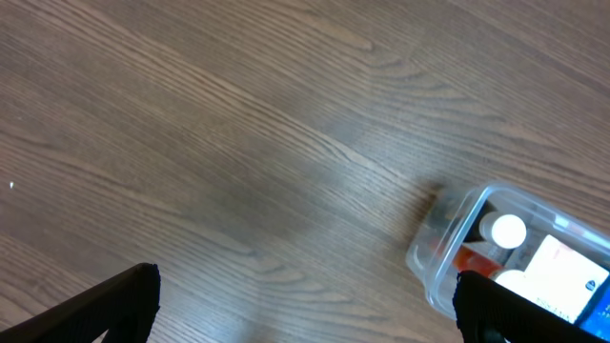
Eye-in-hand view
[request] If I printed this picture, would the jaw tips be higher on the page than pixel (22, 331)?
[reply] Yes.
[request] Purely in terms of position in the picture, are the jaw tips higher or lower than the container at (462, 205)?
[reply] In the picture, the jaw tips appear lower than the container at (462, 205).
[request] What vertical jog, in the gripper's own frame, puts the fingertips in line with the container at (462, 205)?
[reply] Shift 9 cm down.
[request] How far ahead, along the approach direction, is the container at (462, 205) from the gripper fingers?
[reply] 18 cm along the approach axis.
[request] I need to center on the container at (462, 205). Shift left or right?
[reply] My answer: right.
